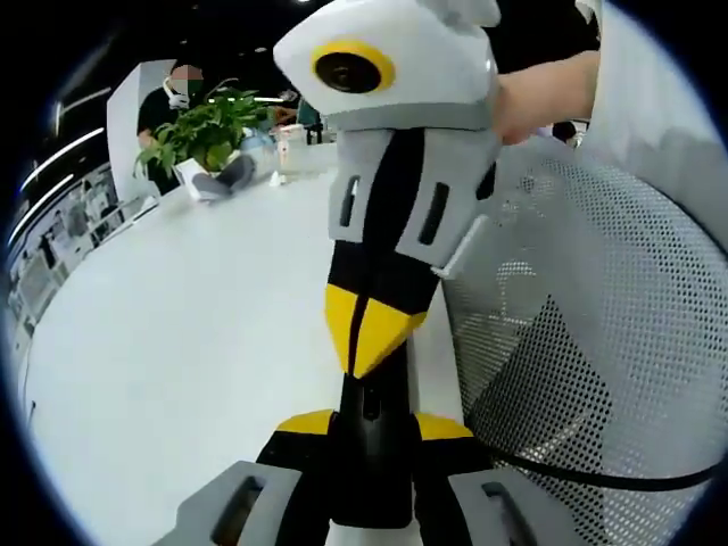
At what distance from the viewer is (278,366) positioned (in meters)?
0.15

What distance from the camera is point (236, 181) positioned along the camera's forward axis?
0.49 metres

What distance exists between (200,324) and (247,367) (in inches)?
3.07

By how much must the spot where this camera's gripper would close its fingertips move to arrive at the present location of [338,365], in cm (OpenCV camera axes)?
(-2.3, 0.1, 3.0)

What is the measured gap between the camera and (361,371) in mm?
115

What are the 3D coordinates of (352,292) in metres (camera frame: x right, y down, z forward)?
(-0.011, 0.002, 0.109)

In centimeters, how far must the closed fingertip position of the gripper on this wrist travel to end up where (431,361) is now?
4.8

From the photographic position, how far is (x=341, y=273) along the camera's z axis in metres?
0.11

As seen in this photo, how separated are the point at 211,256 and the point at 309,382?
0.24 metres

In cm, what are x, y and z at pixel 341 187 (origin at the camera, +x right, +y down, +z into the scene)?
(-1.7, -4.9, 10.8)

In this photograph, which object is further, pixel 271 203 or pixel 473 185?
pixel 271 203

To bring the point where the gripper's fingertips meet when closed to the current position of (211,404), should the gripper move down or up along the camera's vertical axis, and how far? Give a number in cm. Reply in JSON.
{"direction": "down", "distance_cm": 2.9}

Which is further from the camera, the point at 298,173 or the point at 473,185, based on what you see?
the point at 298,173

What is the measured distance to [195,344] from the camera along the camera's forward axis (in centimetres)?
16.0

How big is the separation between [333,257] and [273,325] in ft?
0.33

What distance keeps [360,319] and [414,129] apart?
0.09 metres

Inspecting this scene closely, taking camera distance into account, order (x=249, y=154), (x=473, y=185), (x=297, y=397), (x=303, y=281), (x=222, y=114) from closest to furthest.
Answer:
(x=473, y=185), (x=297, y=397), (x=303, y=281), (x=222, y=114), (x=249, y=154)

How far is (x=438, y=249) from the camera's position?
88 mm

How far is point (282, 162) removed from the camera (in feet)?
1.64

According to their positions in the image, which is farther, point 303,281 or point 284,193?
point 284,193

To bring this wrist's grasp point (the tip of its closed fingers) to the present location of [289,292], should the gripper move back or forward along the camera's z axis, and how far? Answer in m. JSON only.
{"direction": "forward", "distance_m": 0.086}

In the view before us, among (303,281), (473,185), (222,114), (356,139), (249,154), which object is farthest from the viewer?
(249,154)

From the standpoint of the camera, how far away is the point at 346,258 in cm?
11.1

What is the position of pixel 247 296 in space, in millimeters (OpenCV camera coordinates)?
(-123, 7, 207)

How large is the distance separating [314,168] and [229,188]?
24.6 centimetres

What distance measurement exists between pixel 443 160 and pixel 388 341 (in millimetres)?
77

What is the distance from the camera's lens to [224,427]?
0.369 ft
